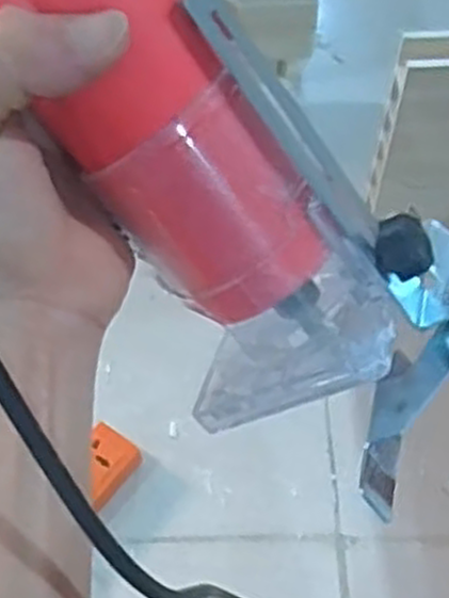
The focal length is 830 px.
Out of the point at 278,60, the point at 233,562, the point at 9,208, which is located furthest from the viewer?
the point at 278,60

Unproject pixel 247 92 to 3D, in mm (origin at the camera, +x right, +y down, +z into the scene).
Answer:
(7, -67, 280)

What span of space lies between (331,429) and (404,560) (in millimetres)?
151

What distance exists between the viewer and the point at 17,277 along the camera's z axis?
10.56 inches

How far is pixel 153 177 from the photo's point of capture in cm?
28.0

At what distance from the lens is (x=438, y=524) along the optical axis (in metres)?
0.77

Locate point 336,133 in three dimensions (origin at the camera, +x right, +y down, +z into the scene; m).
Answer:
(0.148, -0.219, 1.150)

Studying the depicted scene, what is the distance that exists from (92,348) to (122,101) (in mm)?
86

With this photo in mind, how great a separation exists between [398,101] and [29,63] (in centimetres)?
55.3

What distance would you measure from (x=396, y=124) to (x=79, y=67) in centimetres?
55.9

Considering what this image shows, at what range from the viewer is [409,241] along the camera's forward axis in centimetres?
29.9

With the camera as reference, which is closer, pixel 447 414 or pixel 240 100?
pixel 240 100

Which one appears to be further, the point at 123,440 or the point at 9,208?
the point at 123,440

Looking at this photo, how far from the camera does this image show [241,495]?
2.669ft

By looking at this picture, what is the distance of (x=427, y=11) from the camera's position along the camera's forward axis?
1.22 metres

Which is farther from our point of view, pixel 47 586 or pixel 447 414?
pixel 447 414

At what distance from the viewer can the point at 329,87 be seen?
1.20 meters

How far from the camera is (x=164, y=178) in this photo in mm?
280

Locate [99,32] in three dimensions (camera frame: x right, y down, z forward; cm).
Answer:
(-3.5, -7.5, 24.0)

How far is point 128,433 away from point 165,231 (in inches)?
23.00

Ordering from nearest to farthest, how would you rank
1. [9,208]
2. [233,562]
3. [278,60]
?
[9,208] → [233,562] → [278,60]

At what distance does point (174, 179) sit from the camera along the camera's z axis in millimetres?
281

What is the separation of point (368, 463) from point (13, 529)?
12.2 cm
